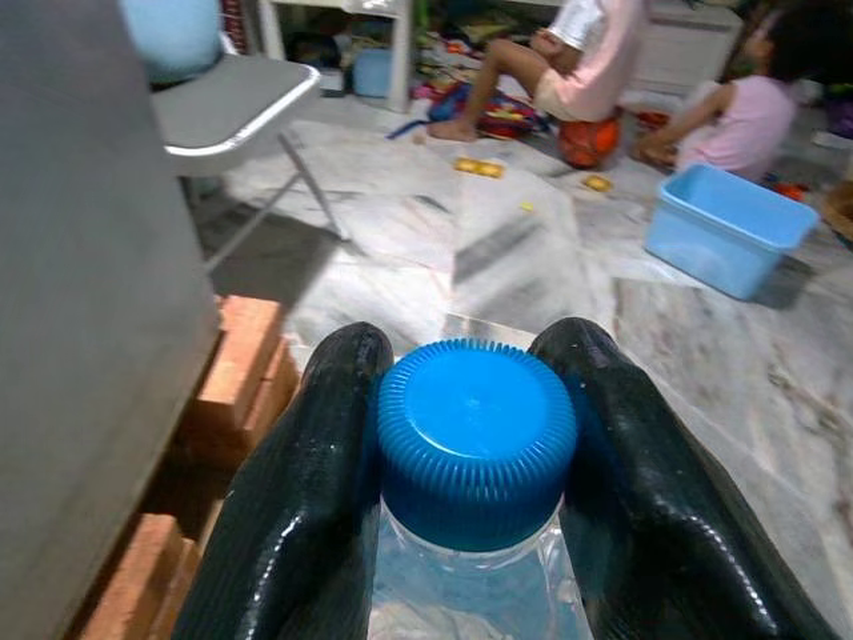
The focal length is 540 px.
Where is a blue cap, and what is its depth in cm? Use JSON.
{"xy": [477, 430], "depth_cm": 7.0}
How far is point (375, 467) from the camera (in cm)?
6.9
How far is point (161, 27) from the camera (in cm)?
86.8
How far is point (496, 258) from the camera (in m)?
1.29
